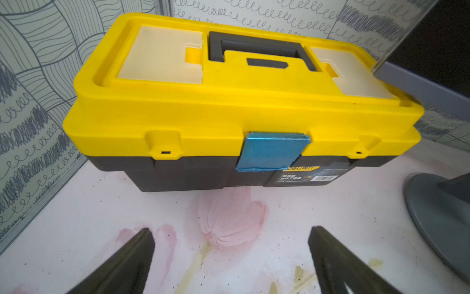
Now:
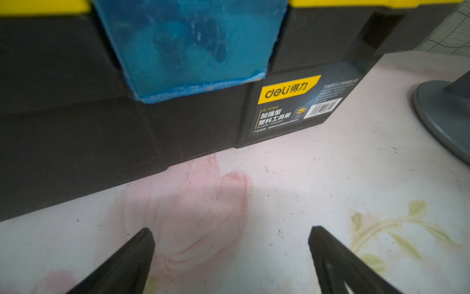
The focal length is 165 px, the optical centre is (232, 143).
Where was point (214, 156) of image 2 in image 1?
[249, 187]
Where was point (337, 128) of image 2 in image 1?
[335, 191]
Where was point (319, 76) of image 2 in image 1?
[318, 166]
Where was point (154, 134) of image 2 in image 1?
[228, 174]
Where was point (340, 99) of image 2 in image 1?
[336, 176]
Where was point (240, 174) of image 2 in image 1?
[263, 203]
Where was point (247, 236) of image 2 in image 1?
[260, 241]
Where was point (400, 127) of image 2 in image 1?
[387, 204]
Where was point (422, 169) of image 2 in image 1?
[391, 240]
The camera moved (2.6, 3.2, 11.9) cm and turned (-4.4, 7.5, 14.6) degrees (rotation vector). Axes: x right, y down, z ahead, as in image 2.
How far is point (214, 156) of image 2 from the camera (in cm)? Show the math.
Same point in image 1: (249, 187)
Lens distortion: small
Corrected for the turn = (249, 187) rotated by (4.4, -7.5, -14.6) degrees = (236, 171)
Parallax in x = 236 - 214 = 22 px
Pixels from centre = 236 - 232 = 4 px
Depth = (focal length · move right - pixels from centre · move ahead) / parallax = (165 · 2.6 - 4 · 11.9) / 22 = (429 - 47.6) / 22 = 381.4 / 22 = 17.3 cm
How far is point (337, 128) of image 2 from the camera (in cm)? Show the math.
Same point in image 1: (335, 191)
Lens distortion: small
Corrected for the turn = (335, 191) rotated by (4.4, -7.5, -14.6) degrees = (312, 152)
Parallax in x = 312 - 337 = -25 px
Pixels from centre = 312 - 232 = 80 px
Depth = (focal length · move right - pixels from centre · move ahead) / parallax = (165 · 2.6 - 80 · 11.9) / (-25) = (429 - 952) / (-25) = -523 / (-25) = 20.9 cm
